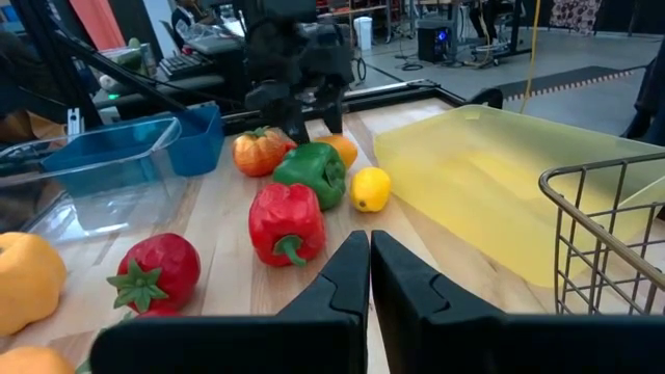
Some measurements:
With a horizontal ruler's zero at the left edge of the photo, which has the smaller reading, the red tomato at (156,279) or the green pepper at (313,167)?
the red tomato
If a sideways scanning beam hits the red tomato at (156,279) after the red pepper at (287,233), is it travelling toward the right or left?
left
